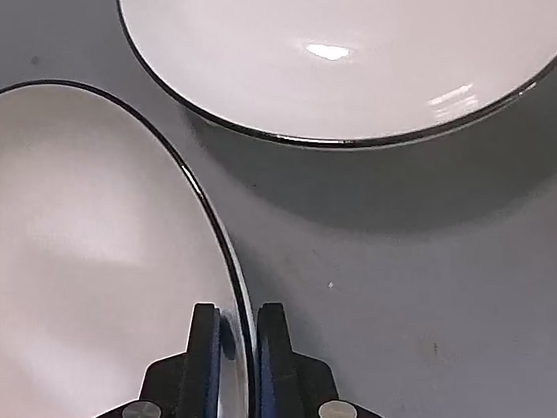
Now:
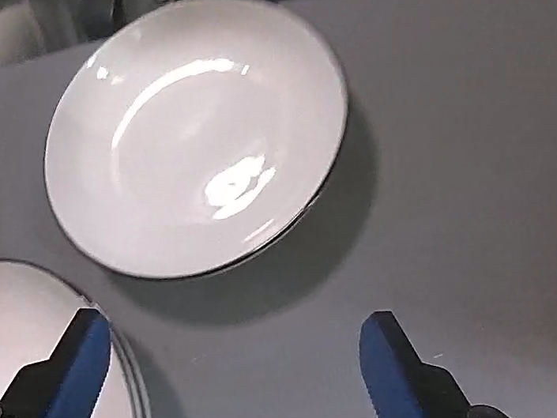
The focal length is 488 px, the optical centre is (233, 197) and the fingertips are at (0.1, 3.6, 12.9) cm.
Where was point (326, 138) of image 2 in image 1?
out of view
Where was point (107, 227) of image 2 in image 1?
[207, 59]
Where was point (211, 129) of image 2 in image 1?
out of view
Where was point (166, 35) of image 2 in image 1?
out of view
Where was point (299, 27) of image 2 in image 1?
out of view
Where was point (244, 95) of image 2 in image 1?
out of view
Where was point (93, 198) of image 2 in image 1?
[188, 17]
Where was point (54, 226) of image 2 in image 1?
[126, 47]
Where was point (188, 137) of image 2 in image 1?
out of view
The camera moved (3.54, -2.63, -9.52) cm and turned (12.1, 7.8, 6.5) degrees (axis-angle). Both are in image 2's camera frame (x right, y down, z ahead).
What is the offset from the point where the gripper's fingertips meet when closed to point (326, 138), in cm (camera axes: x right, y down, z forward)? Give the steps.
Same point in image 1: out of view, so can't triangulate
Depth ≈ 23.4 cm
Right of the camera = (x - centre x) × depth / focal length = (326 - 233) × 23.4 / 488 = 4.5 cm
Down from the camera = (y - centre y) × depth / focal length = (138 - 197) × 23.4 / 488 = -2.8 cm
From the fingertips = (right, down, depth) - fingertips = (4.5, -2.8, 23.4) - (0.1, 3.6, 12.9) = (4.4, -6.4, 10.5) cm
Is that point where the fingertips would close? no
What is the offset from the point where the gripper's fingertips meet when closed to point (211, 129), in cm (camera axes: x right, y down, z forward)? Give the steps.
Same point in image 1: out of view, so can't triangulate
Depth ≈ 28.3 cm
Right of the camera = (x - centre x) × depth / focal length = (211 - 233) × 28.3 / 488 = -1.3 cm
Down from the camera = (y - centre y) × depth / focal length = (129 - 197) × 28.3 / 488 = -3.9 cm
From the fingertips = (right, down, depth) - fingertips = (-1.3, -3.9, 28.3) - (0.1, 3.6, 12.9) = (-1.4, -7.5, 15.4) cm
Is that point where the fingertips would close? no
